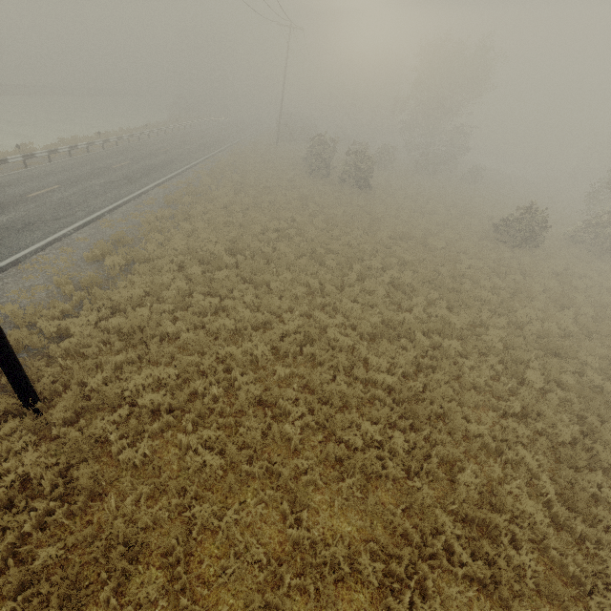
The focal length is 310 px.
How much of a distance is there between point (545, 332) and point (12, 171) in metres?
29.0

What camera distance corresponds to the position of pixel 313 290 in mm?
12555

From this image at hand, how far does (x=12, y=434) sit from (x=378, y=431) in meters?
7.60

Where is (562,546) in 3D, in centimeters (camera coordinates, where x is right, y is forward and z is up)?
(503, 598, -472)

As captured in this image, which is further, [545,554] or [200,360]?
[200,360]

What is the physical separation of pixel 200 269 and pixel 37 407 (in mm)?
6701

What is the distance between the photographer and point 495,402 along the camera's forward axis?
341 inches

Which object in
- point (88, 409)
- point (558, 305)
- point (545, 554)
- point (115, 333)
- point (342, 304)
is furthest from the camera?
point (558, 305)

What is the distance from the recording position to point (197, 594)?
15.6ft

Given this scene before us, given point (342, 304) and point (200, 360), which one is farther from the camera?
point (342, 304)

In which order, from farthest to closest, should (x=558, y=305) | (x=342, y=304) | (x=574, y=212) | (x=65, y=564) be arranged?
(x=574, y=212), (x=558, y=305), (x=342, y=304), (x=65, y=564)

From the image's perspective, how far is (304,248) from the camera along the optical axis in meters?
14.8

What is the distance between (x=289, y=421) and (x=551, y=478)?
20.7ft

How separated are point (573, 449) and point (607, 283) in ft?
44.6

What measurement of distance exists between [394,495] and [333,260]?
10684 mm

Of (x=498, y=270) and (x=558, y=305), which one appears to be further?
(x=498, y=270)

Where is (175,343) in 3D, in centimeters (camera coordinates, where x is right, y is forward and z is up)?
(-387, 907, -112)

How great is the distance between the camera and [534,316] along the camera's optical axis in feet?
40.9

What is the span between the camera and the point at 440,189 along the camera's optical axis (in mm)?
31297

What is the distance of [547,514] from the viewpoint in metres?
6.22

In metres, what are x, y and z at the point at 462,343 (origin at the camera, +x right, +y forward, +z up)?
(5.71, 11.12, -1.37)
